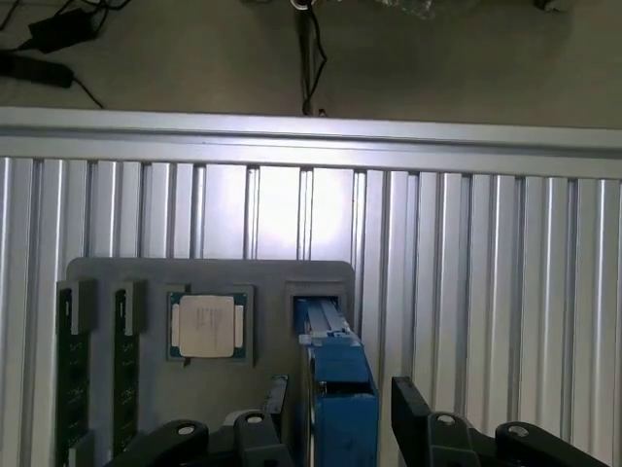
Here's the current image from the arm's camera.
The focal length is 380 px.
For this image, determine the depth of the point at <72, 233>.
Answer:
About 27.8 cm.
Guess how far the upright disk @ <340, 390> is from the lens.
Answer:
I'd say 12.2 cm.
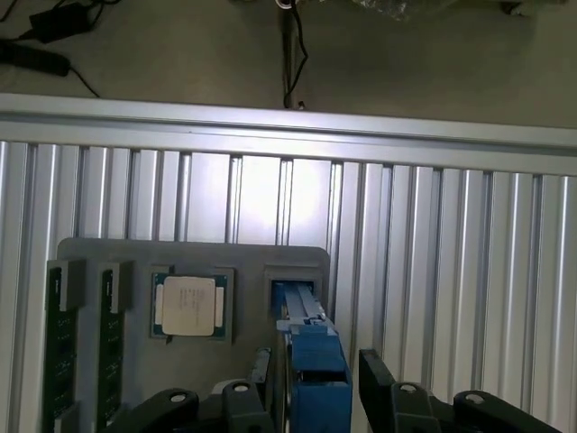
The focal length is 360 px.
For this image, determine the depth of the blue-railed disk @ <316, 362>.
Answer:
About 10.9 cm.
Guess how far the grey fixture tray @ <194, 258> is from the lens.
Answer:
I'd say 26.4 cm.
